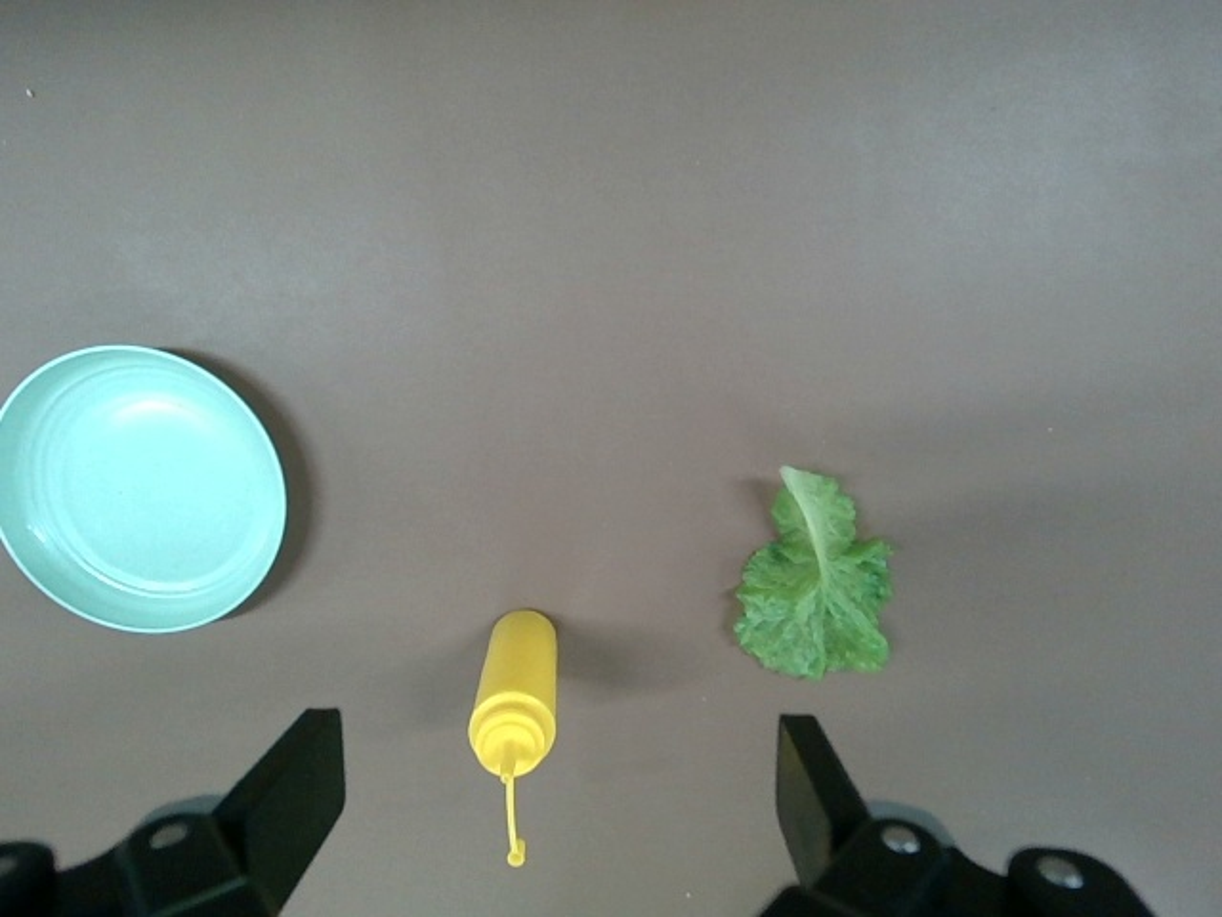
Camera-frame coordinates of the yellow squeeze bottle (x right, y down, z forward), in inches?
(-2.2, 5.7, 15.5)
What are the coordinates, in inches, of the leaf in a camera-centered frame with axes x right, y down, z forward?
(5.4, 3.6, 20.2)
